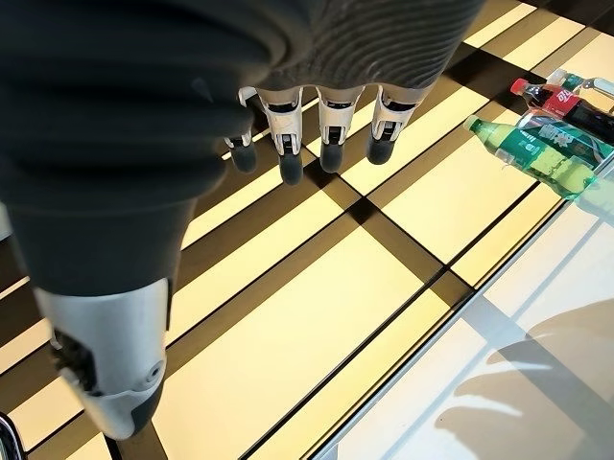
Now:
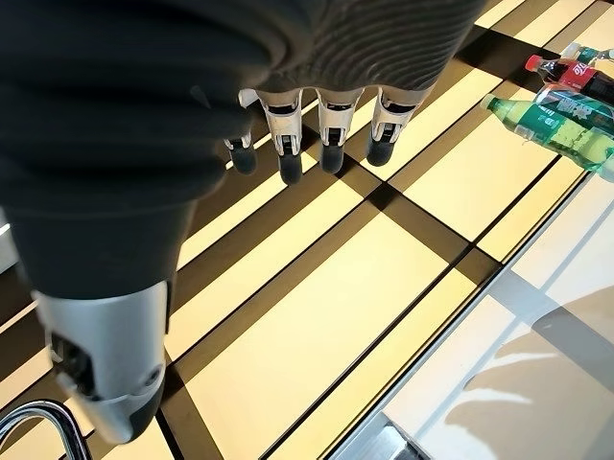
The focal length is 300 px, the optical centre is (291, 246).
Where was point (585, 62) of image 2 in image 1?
[570, 89]
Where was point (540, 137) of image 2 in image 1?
[520, 162]
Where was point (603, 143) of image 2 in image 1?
[582, 173]
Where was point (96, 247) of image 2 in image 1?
on the gripper
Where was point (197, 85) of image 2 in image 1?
on the gripper
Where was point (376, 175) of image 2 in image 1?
[356, 190]
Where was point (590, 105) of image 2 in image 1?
[571, 134]
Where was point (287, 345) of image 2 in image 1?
[257, 358]
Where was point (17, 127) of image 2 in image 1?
on the gripper
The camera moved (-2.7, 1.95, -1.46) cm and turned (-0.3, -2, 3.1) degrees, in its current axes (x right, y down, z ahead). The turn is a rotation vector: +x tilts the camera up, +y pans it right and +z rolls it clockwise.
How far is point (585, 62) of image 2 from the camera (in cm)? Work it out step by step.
Same point in image 1: (570, 89)
Lens distortion: too large to triangulate
Depth by eye ≈ 56.5 cm
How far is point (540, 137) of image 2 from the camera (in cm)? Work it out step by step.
Same point in image 1: (520, 162)
Lens distortion: small
Corrected for the turn = (520, 162) rotated by (0.3, 2, -3.1) degrees = (532, 145)
Parallax in x = 532 - 540 = -8 px, too small to triangulate
Depth by eye ≈ 53.0 cm
